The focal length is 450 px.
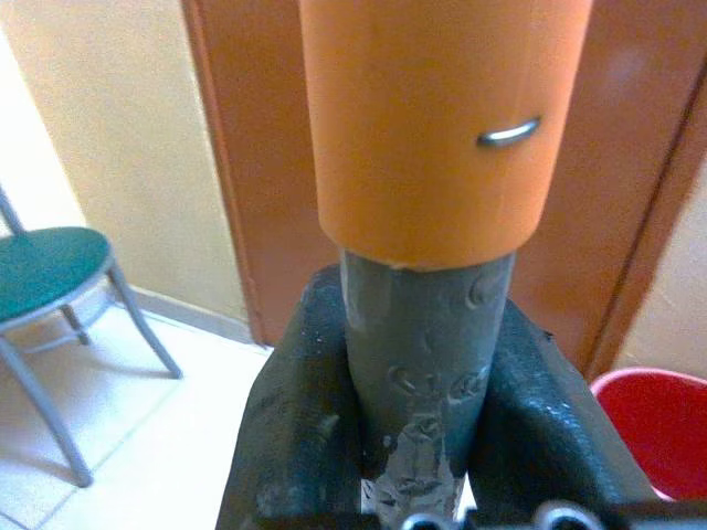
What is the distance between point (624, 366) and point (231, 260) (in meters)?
0.834

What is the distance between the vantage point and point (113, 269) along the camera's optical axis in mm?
914

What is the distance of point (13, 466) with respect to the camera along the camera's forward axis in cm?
92.4

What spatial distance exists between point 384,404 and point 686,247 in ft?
2.535

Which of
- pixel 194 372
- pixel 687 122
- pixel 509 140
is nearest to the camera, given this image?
pixel 509 140

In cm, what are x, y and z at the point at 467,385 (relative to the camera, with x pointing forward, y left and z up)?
(6.1, -1.5, -1.6)

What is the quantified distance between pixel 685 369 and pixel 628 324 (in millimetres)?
125

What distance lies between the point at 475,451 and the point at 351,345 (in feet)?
0.090

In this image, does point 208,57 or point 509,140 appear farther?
point 208,57

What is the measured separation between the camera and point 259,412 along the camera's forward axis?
2.36 inches

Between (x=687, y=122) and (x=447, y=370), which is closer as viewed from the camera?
(x=447, y=370)

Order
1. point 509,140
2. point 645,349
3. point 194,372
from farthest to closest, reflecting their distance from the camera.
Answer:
point 194,372
point 645,349
point 509,140

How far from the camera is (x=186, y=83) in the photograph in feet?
2.749

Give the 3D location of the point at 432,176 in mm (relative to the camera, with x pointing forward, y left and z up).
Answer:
(53, -9, 11)

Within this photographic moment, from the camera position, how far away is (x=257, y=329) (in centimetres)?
110.4

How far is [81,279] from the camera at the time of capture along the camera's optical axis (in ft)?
2.773

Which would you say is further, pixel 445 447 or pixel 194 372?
pixel 194 372

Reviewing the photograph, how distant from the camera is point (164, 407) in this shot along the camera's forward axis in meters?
1.029

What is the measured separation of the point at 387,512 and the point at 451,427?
0.023m

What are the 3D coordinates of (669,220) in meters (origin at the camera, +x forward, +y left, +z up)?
(0.652, -0.459, 0.068)

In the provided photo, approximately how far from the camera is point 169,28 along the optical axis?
2.599ft

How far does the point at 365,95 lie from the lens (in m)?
0.051
